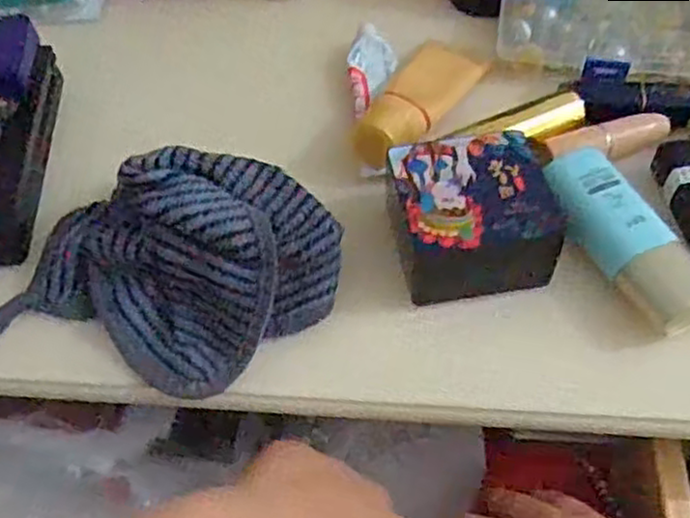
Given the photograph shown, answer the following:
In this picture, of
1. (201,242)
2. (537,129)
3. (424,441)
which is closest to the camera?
(201,242)

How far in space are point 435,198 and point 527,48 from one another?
0.16m

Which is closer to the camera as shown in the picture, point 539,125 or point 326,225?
point 326,225

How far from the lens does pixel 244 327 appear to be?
0.32 m

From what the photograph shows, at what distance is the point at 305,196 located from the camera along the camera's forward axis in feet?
1.11

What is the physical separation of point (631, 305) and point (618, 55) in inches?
6.75

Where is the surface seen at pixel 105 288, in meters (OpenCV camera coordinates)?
(-0.110, 0.014, 0.339)

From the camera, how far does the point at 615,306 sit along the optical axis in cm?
33.5

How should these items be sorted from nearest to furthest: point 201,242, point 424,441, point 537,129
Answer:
point 201,242 < point 537,129 < point 424,441

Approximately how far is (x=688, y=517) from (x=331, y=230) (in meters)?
0.22

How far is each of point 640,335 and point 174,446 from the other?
0.24 metres

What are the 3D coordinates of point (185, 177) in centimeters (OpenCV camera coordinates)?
(-7.2, -3.7, 32.9)

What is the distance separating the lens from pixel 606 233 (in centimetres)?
33.9

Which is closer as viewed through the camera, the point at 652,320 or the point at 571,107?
the point at 652,320

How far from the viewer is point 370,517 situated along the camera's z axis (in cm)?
31.0

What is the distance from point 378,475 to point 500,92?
239 millimetres

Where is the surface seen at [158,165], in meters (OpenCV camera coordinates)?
(-0.083, -0.042, 0.330)

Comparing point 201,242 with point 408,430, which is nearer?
point 201,242

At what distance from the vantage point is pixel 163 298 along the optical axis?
331 mm

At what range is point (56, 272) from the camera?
355 millimetres

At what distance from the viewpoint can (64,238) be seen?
14.06 inches

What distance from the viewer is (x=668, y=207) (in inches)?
14.67

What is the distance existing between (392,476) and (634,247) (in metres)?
0.20
